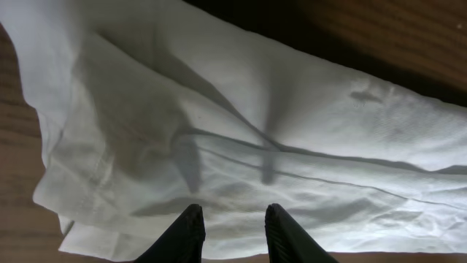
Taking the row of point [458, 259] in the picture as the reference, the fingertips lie above it.
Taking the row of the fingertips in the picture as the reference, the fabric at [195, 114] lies above it.
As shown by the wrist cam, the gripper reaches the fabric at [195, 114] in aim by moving up.
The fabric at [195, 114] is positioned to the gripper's left.
